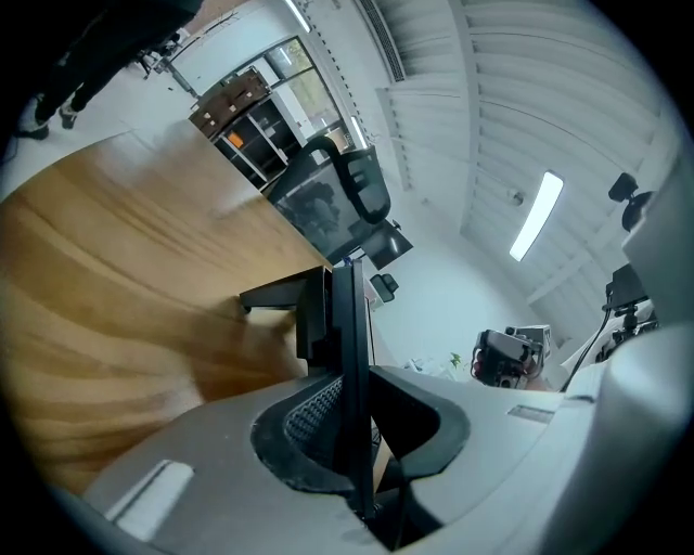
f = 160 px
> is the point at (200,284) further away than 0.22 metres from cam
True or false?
false
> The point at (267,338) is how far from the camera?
~0.16 metres
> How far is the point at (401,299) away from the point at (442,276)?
~0.72 metres
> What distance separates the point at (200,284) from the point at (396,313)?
~2.29 metres
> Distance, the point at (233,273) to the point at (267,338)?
~0.08 metres
